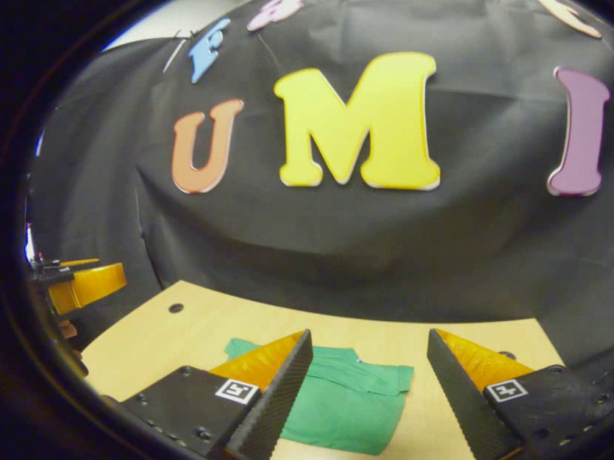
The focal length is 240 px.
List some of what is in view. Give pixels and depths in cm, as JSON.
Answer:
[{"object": "green shirt", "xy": [345, 401], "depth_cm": 28.7}]

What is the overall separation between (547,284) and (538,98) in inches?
17.95

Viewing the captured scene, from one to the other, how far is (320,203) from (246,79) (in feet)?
1.509

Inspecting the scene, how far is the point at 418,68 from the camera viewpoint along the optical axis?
30.2 centimetres

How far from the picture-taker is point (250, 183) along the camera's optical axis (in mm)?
575

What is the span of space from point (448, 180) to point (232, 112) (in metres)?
0.571

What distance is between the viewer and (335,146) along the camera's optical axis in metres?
0.443

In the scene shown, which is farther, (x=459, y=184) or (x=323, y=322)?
(x=323, y=322)

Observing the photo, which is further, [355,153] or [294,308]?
[294,308]

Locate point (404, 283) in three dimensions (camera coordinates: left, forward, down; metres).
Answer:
(-0.211, 0.475, 0.135)

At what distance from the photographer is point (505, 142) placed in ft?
0.874

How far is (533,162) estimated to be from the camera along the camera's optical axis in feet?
0.808

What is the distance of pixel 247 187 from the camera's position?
1.909 ft

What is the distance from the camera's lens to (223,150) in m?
0.589

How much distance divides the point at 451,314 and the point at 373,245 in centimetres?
27.2

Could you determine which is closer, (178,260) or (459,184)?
(459,184)

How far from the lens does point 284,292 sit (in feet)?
2.137

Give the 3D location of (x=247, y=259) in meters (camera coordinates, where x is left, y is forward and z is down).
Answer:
(0.176, 0.664, 0.092)
